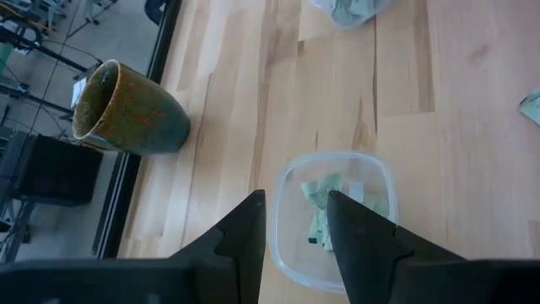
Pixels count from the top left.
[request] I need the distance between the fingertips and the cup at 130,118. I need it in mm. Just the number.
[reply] 253
